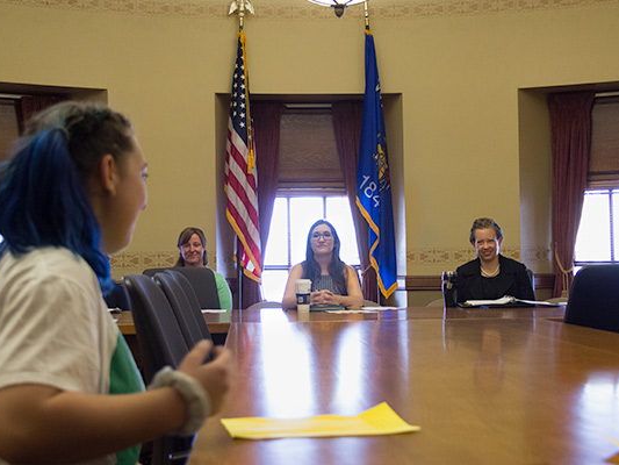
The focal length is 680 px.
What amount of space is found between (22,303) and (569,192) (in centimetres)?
674

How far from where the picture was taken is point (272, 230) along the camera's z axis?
728 centimetres

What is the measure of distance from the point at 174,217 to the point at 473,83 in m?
3.26

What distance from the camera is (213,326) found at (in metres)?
3.23

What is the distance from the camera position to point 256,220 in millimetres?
6607

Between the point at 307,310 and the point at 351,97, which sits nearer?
the point at 307,310

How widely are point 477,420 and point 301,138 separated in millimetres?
6421

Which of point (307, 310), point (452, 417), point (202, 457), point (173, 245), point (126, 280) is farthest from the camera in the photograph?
point (173, 245)

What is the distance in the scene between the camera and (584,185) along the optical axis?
687 centimetres

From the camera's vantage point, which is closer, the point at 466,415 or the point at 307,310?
the point at 466,415

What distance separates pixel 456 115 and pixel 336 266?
8.73ft

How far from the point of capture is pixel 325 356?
1754 mm

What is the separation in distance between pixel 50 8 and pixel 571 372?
6414mm

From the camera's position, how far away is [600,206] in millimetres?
7022

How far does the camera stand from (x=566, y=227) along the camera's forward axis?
684 centimetres

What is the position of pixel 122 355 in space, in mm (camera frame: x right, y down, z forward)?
(-296, 194, 1073)

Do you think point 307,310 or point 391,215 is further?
point 391,215

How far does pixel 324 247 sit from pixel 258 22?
296 cm

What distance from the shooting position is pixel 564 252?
22.4 feet

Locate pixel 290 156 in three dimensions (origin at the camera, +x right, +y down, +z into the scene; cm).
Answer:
(-20, -82, 728)

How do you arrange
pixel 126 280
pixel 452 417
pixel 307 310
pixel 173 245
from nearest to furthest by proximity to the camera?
pixel 452 417
pixel 126 280
pixel 307 310
pixel 173 245

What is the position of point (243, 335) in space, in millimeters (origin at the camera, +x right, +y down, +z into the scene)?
(-236, 367, 2416)

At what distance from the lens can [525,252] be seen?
681cm
